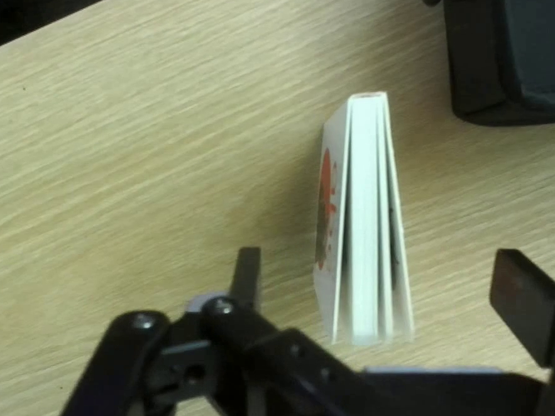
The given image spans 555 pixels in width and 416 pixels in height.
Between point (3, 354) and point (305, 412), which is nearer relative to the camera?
point (305, 412)

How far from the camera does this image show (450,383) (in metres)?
0.091

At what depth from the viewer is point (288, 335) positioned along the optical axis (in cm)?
9.7

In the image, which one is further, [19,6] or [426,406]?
[19,6]

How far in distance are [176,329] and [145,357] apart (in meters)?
0.019

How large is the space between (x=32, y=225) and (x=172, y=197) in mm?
80

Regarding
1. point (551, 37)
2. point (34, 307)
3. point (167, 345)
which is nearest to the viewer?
point (167, 345)

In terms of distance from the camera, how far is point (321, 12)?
25.0 cm

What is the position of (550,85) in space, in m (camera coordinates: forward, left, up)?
(0.242, -0.146, 0.066)

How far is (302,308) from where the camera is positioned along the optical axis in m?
0.265

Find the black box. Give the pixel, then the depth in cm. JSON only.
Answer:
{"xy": [480, 77], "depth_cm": 21.4}

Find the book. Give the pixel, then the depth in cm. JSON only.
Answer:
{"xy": [366, 203], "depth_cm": 16.2}

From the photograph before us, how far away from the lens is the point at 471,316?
262 millimetres

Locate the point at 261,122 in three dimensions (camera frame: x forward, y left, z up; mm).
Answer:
(256, 9, 48)

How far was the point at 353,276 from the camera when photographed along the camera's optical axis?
163mm

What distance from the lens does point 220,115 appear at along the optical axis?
0.257 metres

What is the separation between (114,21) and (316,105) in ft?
0.389

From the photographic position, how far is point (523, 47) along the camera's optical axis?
0.242 meters

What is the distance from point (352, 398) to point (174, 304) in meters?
0.205
